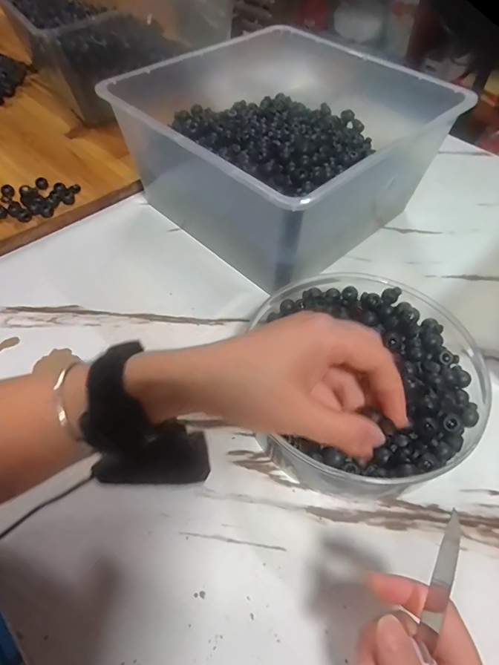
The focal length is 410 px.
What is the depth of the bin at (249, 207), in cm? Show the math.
Opposite edges: (163, 215), (469, 90)
Physical size ~ 40.3 cm
Size in the image = sqrt((469 - 163)**2 + (215 - 90)**2) = 331 px
Distance from the camera = focal length * physical size / size in the image = 410 * 40.3 / 331 = 49.9 cm
